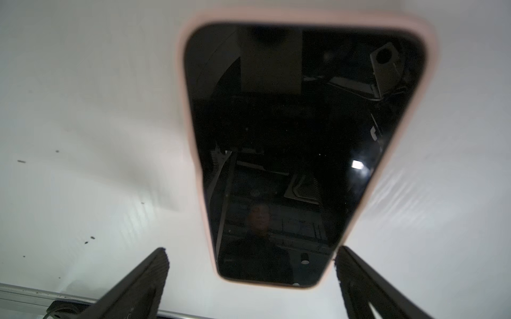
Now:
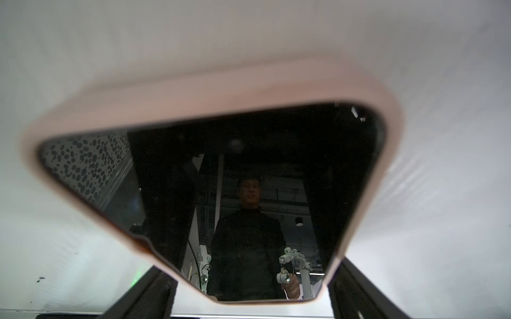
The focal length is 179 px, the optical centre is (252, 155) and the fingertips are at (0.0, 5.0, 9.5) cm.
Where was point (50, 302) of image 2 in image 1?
[76, 280]
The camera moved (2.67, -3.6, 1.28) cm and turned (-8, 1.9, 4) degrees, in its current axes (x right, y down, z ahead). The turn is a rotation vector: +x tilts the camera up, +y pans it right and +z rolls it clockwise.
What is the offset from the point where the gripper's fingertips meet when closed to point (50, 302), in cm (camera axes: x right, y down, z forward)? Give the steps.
Match in image 1: (76, 280)
Lens distortion: small
Without the rotation = (76, 280) rotated by (8, -1.9, -4) degrees = (88, 260)
Disparity in y = 260 - 302 = -42 px
Pixels from centre = 260 - 155 = 105 px
Depth = (focal length * move down - pixels from centre * move ahead) / disparity = (179 * (-3.6) - 105 * 1.28) / (-42) = (-644.4 - 134.4) / (-42) = -778.8 / (-42) = 18.5 cm
Right of the camera ~ -21.0 cm
Down from the camera ~ 14.4 cm
Offset = (right, down, depth) - fingertips = (-21.0, 14.4, 18.5) - (0.0, 5.0, 9.5) = (-21.0, 9.4, 9.0) cm
Between the fingers? no
